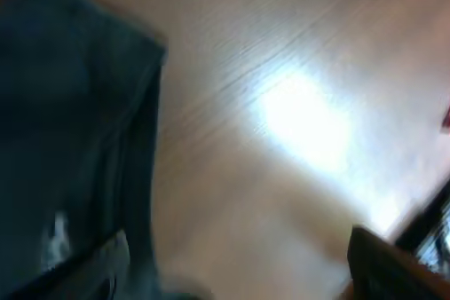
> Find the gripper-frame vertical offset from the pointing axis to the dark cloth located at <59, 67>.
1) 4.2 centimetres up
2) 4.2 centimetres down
1)
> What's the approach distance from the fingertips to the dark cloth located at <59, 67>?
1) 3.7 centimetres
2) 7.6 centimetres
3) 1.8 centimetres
2)
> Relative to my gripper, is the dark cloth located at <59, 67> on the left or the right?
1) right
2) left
2)
